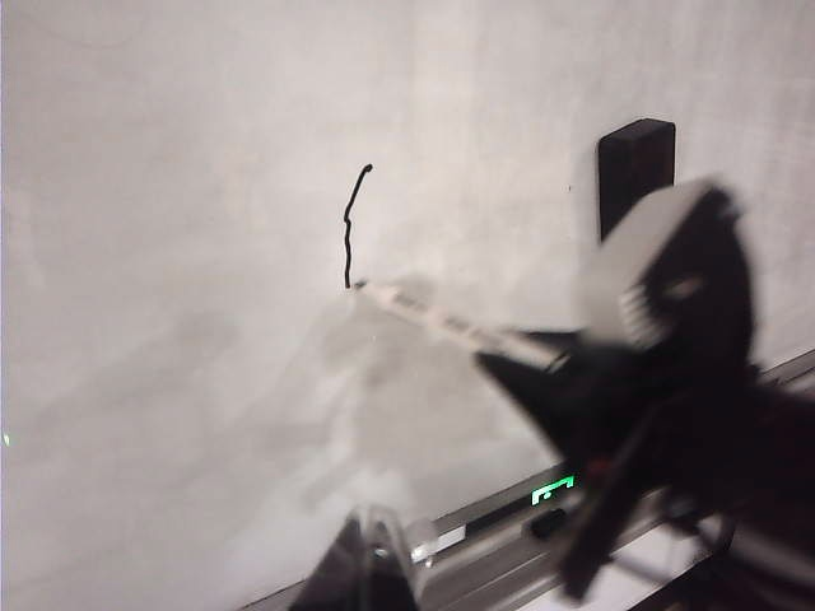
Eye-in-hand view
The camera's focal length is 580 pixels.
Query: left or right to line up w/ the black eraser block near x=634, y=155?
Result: Should be right.
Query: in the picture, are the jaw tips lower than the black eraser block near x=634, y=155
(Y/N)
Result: Y.
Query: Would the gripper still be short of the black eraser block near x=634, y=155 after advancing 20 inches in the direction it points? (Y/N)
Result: N
